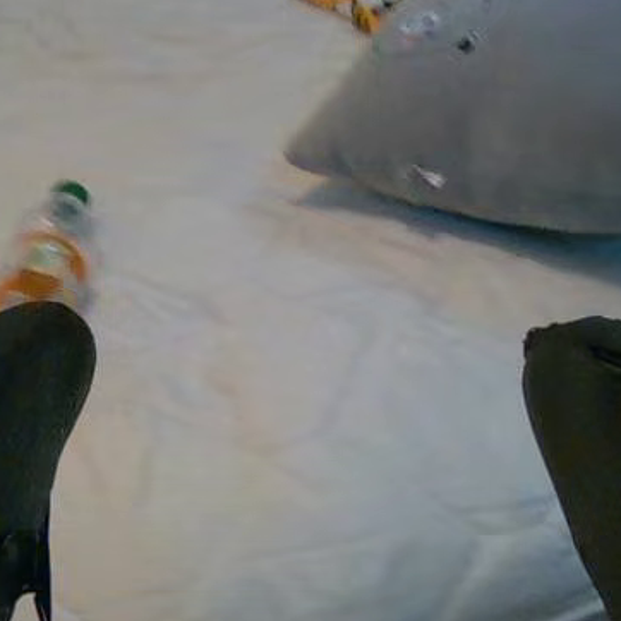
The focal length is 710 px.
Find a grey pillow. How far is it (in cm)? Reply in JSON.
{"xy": [548, 86], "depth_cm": 37.8}
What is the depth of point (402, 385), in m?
0.387
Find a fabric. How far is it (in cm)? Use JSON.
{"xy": [304, 503], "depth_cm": 34.8}
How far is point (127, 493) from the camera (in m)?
0.355
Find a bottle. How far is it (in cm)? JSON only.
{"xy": [45, 266], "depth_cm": 42.5}
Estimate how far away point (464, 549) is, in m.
0.344
